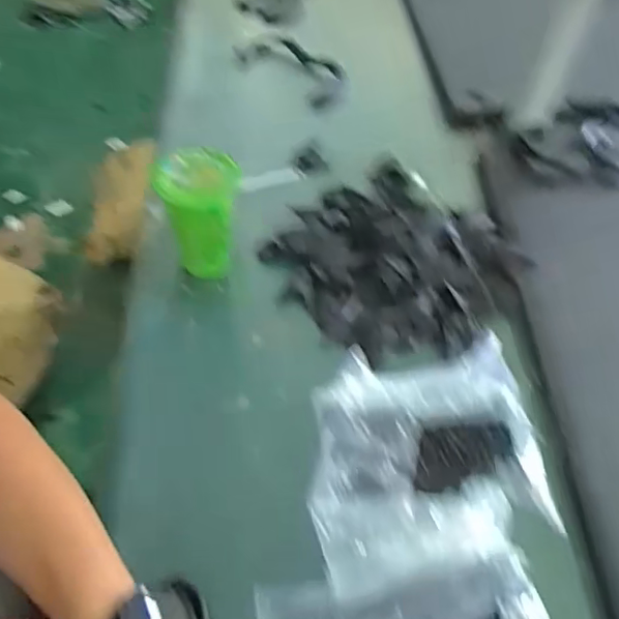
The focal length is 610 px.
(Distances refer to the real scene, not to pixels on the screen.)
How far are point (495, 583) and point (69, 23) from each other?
2344mm

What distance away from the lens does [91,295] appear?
140.9 centimetres

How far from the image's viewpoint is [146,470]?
2.004 feet

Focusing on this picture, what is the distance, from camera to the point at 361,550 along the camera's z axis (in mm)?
499

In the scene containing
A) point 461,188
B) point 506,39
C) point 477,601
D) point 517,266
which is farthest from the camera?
point 506,39

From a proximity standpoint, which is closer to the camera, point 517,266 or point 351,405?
point 351,405

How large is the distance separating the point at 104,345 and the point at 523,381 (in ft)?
3.050

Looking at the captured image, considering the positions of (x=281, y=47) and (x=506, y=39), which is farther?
(x=506, y=39)

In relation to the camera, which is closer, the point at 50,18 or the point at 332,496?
the point at 332,496

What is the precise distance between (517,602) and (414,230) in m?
0.410

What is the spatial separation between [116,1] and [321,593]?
2.306 metres

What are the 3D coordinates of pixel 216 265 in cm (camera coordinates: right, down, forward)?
(-10.0, -4.8, 65.7)

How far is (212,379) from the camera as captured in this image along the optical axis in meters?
0.623

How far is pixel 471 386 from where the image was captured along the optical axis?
1.913 feet

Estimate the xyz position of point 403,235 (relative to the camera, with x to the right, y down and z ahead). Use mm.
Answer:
(110, -87, 714)

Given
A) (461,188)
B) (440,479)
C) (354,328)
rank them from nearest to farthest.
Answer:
1. (440,479)
2. (354,328)
3. (461,188)

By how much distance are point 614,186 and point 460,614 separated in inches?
24.21

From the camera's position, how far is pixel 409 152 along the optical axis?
2.928 feet

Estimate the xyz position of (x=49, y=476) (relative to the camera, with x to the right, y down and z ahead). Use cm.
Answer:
(-17.7, 11.4, 41.3)

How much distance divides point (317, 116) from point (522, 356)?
48.0 centimetres

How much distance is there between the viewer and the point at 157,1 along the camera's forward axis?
2.190 meters

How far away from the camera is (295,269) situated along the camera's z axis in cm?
69.1

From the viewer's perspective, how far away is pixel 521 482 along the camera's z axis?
57.1cm
